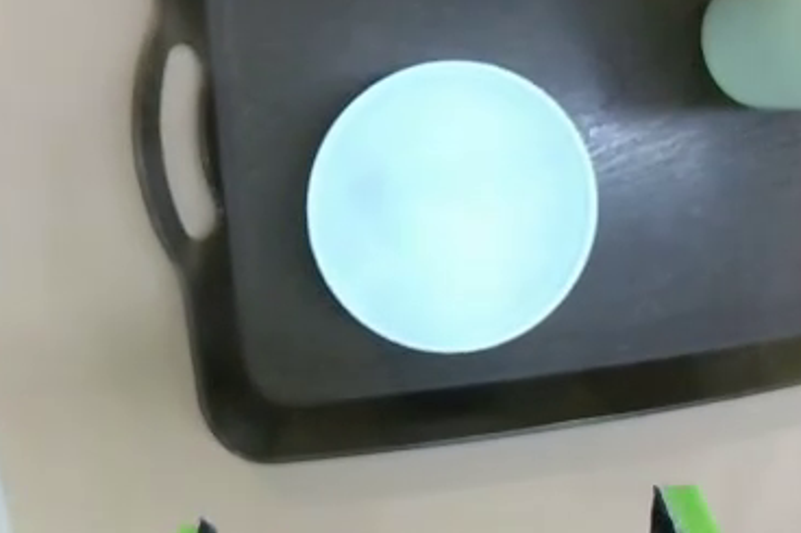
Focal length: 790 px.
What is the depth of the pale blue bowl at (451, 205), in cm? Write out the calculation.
Real size ≈ 12.0 cm
Edge pixels: (451, 62), (451, 353)
Apparent size = 353 − 62 = 291 px
Depth = focal length × real size / apparent size = 790 × 12.0 / 291 = 32.6 cm
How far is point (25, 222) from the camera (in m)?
0.328
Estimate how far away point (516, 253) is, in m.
0.325
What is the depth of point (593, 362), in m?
0.390
